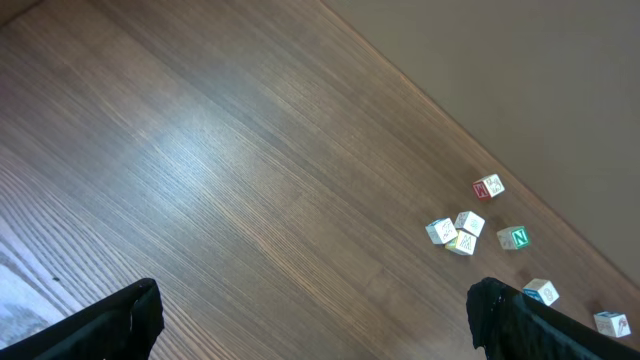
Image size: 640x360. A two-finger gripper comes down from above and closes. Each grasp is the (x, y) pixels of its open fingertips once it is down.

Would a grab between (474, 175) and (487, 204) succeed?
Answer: Yes

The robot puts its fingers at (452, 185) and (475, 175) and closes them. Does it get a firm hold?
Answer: No

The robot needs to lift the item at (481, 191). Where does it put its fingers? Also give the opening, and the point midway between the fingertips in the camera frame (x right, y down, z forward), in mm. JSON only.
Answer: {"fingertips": [[477, 172], [491, 204]], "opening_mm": 59, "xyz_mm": [277, 12, 548]}

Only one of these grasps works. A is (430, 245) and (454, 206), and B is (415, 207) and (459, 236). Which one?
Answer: A

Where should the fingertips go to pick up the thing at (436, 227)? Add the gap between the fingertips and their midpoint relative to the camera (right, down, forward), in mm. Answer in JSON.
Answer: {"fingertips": [[447, 216], [456, 262]], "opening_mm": 72, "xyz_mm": [207, 92, 515]}

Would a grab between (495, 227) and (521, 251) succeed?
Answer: Yes

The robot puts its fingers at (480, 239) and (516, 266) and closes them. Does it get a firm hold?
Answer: No

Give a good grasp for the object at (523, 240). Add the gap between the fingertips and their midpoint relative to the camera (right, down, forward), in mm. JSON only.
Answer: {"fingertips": [[501, 216], [517, 259]], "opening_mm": 74, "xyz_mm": [313, 94, 537]}

